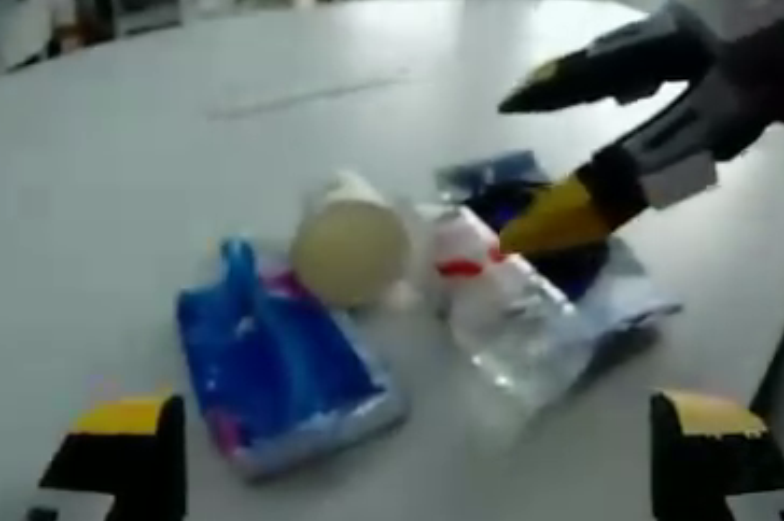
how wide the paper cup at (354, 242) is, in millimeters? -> About 74 millimeters
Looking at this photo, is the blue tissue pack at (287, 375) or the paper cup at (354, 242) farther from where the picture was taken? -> The paper cup
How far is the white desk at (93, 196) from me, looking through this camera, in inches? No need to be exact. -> About 14 inches
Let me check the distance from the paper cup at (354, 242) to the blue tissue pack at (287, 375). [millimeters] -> About 91 millimeters
